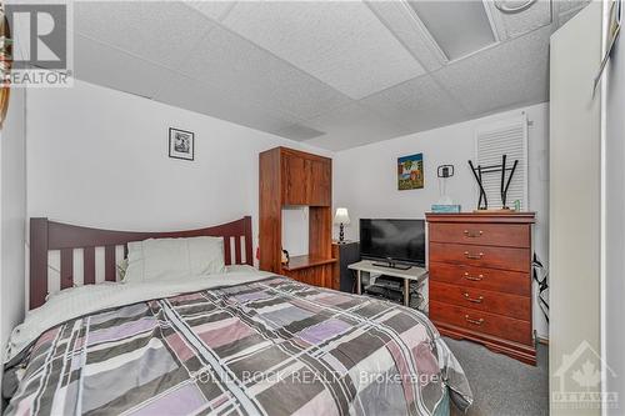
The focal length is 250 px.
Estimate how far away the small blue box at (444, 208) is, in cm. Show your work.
Endpoints: (430, 208), (460, 209)
True size ≈ 33.0 cm
Size in pixels = √((460 - 430)² + (209 - 208)²) = 30 px
Distance from the camera = focal length × true size / size in pixels = 250 × 33.0 / 30 = 275.0 cm
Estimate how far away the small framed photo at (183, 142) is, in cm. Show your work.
Endpoints: (181, 129), (181, 159)
True size ≈ 30.4 cm
Size in pixels = 159 - 129 = 30 px
Distance from the camera = focal length × true size / size in pixels = 250 × 30.4 / 30 = 253.3 cm
